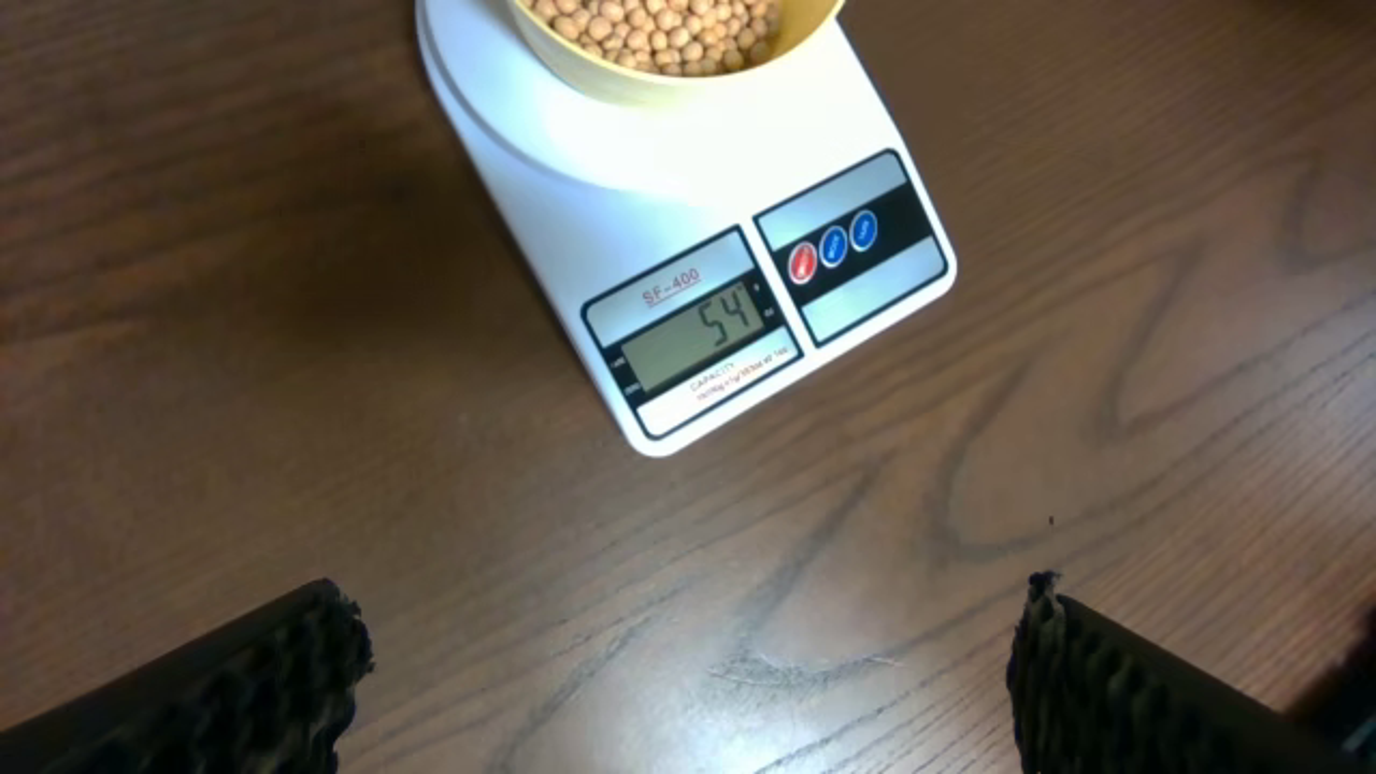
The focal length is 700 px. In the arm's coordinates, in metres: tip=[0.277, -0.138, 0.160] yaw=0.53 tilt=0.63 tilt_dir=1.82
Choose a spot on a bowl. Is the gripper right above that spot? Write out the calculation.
Bowl: pixel (609, 82)
Going straight down, the gripper lands at: (601, 540)
Error right in the image ≈ -0.007 m
Error up in the image ≈ 0.134 m
Image right, in the arm's axes = (cos(yaw), sin(yaw)) = (cos(0.53), sin(0.53)) = (0.863, 0.506)
Image up, in the arm's axes = (-sin(yaw), cos(yaw)) = (-0.506, 0.863)
Move = error right × image right + error up × image up = -0.007 × (0.863, 0.506) + 0.134 × (-0.506, 0.863) = (-0.074, 0.112) m
Goal = tip + move = (0.277, -0.138) + (-0.074, 0.112) = (0.203, -0.026) m
Length of the move = √((-0.074)² + 0.112²) = 0.134 m
Lined up (within 0.02 m)? 0.134 ≥ 0.02, so no
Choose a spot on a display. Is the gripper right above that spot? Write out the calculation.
Display: pixel (719, 321)
Going straight down, the gripper lands at: (601, 540)
Error right in the image ≈ 0.039 m
Error up in the image ≈ 0.080 m
Image right, in the arm's axes = (cos(yaw), sin(yaw)) = (cos(0.53), sin(0.53)) = (0.863, 0.506)
Image up, in the arm's axes = (-sin(yaw), cos(yaw)) = (-0.506, 0.863)
Move = error right × image right + error up × image up = 0.039 × (0.863, 0.506) + 0.080 × (-0.506, 0.863) = (-0.007, 0.089) m
Goal = tip + move = (0.277, -0.138) + (-0.007, 0.089) = (0.270, -0.049) m
Length of the move = √((-0.007)² + 0.089²) = 0.089 m
Lined up (within 0.02 m)? 0.089 ≥ 0.02, so no
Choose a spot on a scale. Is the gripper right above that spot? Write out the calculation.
Scale: pixel (723, 222)
Going straight down, the gripper lands at: (601, 540)
Error right in the image ≈ 0.039 m
Error up in the image ≈ 0.115 m
Image right, in the arm's axes = (cos(yaw), sin(yaw)) = (cos(0.53), sin(0.53)) = (0.863, 0.506)
Image up, in the arm's axes = (-sin(yaw), cos(yaw)) = (-0.506, 0.863)
Move = error right × image right + error up × image up = 0.039 × (0.863, 0.506) + 0.115 × (-0.506, 0.863) = (-0.025, 0.119) m
Goal = tip + move = (0.277, -0.138) + (-0.025, 0.119) = (0.252, -0.019) m
Length of the move = √((-0.025)² + 0.119²) = 0.122 m
Lined up (within 0.02 m)? 0.122 ≥ 0.02, so no
